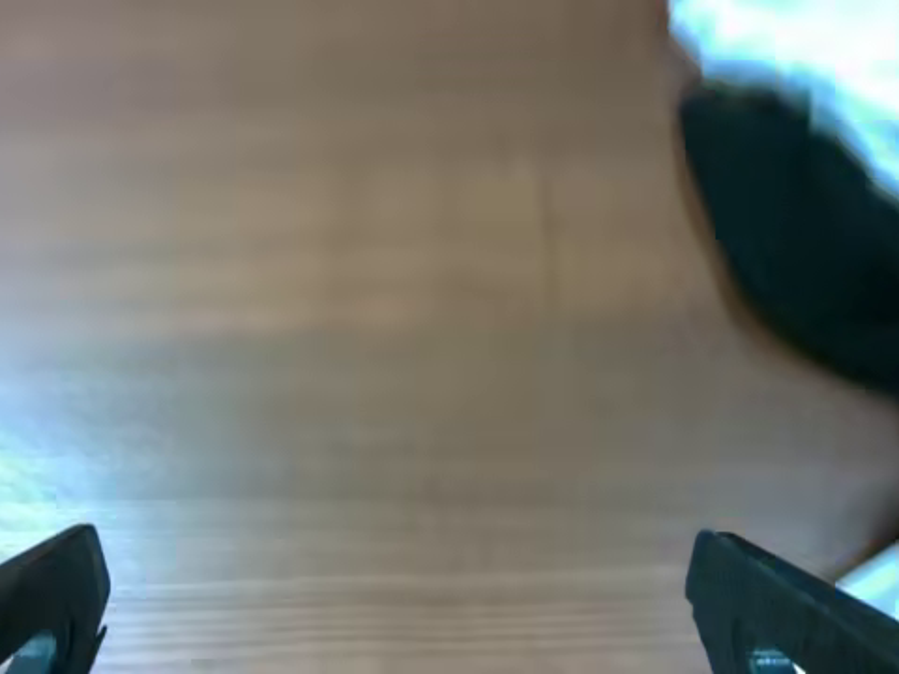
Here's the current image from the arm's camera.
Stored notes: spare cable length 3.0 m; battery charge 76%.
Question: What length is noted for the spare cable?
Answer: 3.0 m

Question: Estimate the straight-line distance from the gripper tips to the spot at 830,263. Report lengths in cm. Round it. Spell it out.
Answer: Thirty centimetres.

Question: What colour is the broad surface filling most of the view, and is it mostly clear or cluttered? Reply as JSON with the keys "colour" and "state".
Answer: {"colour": "brown", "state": "mostly clear"}

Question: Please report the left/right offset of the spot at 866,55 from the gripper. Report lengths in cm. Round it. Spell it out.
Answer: Twenty-seven centimetres right.

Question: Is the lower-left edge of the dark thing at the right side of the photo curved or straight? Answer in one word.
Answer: Curved

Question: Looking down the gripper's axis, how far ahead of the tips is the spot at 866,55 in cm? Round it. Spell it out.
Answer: Thirty-three centimetres.

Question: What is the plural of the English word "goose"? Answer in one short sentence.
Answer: The plural of "goose" is "geese".

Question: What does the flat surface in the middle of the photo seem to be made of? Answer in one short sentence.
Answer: It seems to be made of wood or a wood-look material.

